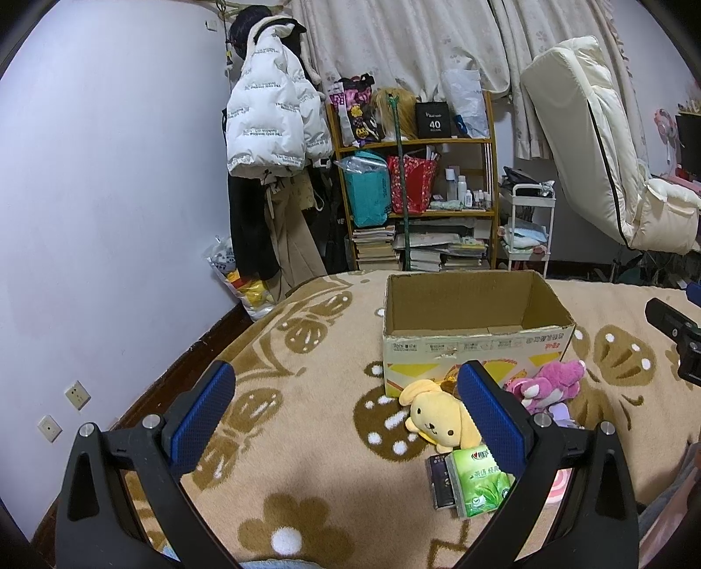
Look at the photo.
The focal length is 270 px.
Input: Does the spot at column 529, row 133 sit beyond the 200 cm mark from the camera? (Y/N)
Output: N
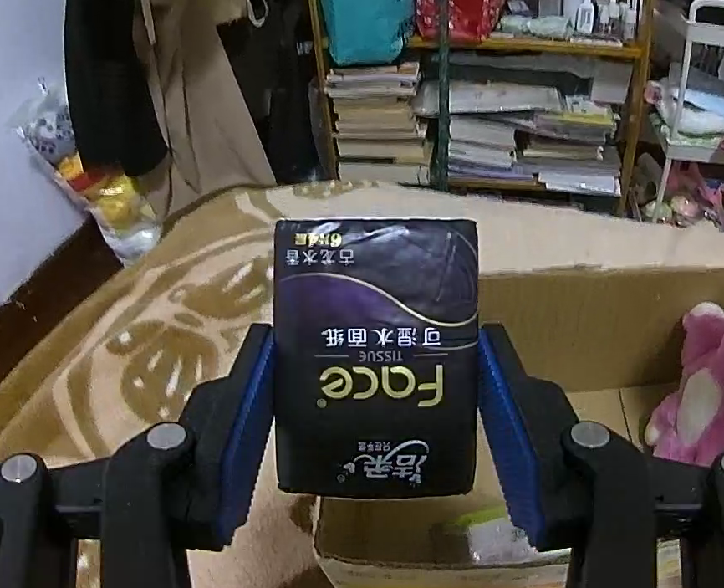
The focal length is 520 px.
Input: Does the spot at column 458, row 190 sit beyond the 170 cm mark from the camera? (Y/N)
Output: N
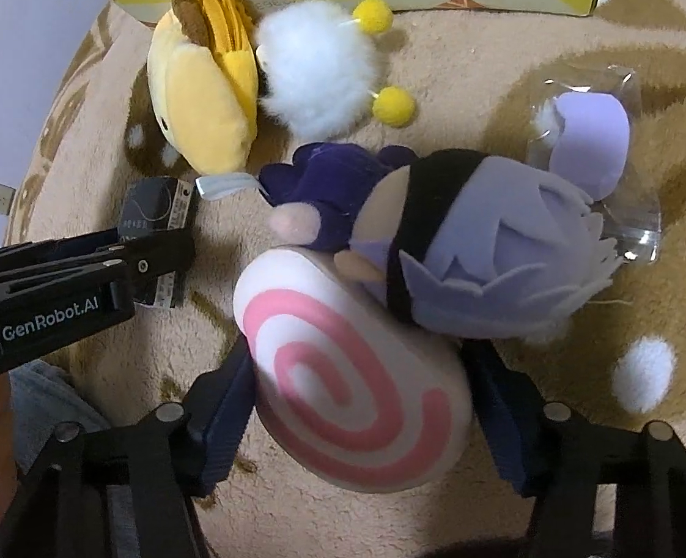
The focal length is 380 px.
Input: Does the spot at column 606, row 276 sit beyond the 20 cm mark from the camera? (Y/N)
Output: N
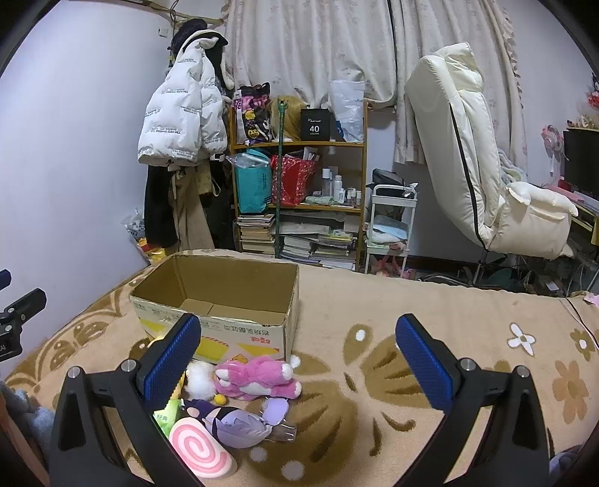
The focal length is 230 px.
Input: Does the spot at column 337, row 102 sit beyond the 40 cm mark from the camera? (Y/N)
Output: Y
